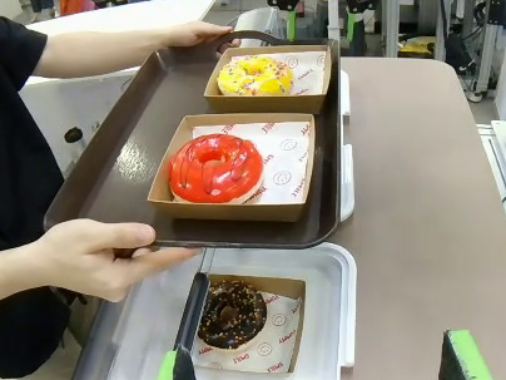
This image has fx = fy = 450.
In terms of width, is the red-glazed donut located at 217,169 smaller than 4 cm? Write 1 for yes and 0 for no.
0
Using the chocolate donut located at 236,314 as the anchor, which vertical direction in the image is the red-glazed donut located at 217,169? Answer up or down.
Up
